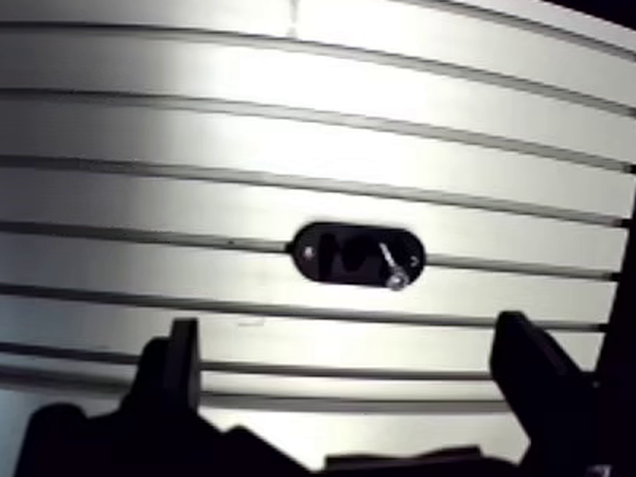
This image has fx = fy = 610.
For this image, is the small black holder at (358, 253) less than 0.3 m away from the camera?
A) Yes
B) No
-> B)
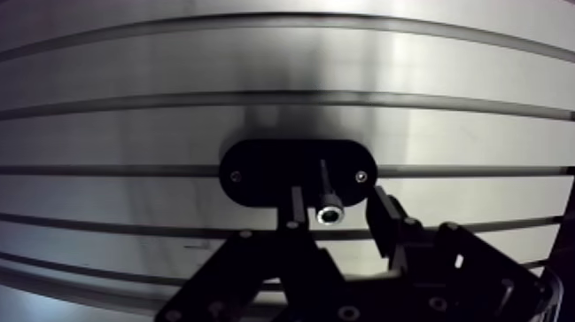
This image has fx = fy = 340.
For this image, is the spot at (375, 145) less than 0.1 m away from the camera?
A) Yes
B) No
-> B)
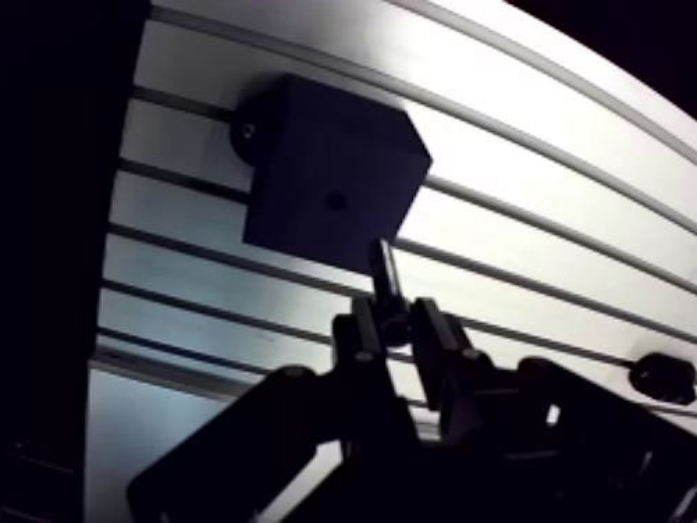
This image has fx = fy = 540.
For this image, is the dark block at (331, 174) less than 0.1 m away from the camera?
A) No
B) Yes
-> A)
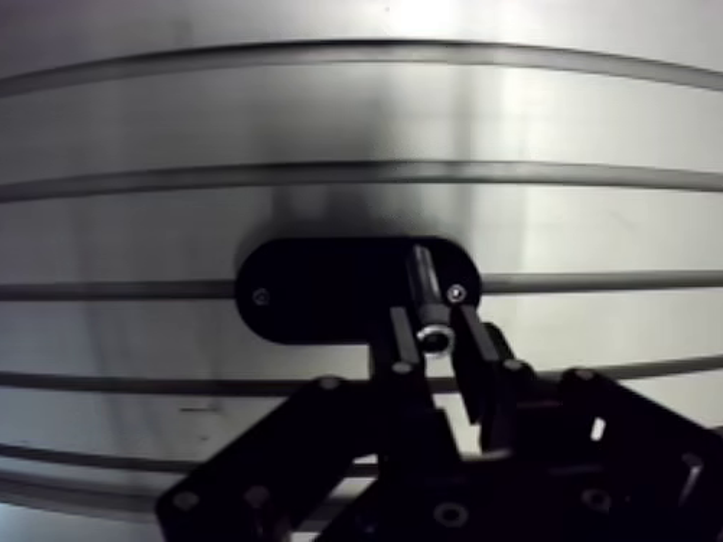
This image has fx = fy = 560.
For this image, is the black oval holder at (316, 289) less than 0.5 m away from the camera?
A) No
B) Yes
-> B)
